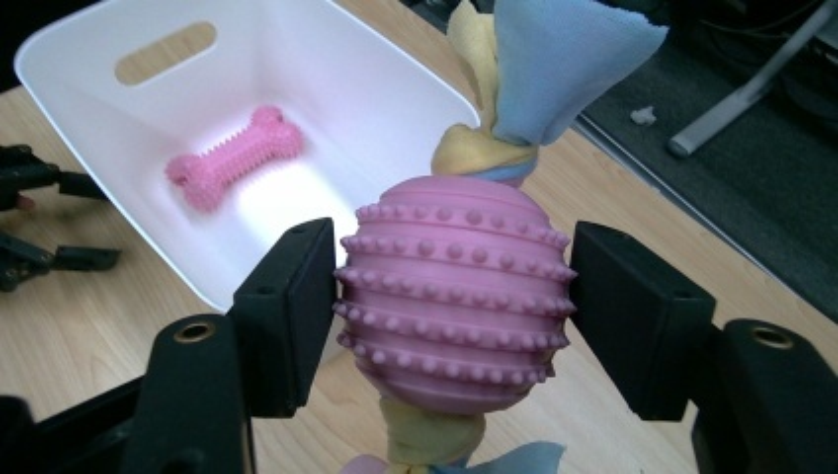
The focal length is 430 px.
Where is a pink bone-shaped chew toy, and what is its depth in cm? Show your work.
Pixel: (236, 155)
Endpoints: (182, 193), (288, 121)
Size in pixels = sqrt((288 - 182)^2 + (193 - 121)^2) = 128 px
True size: about 11.0 cm
Depth = focal length * true size / size in pixels = 430 * 11.0 / 128 = 37.0 cm
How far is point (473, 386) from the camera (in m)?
0.074
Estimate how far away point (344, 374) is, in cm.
32.1
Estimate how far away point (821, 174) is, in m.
1.262
